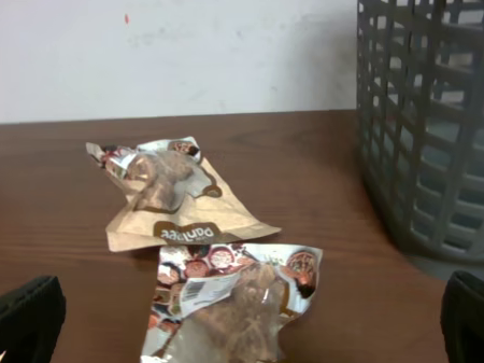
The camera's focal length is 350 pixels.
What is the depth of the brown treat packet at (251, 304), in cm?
27.1
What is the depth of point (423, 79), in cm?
22.4
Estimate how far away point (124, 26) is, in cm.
55.7
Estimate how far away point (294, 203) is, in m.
0.395
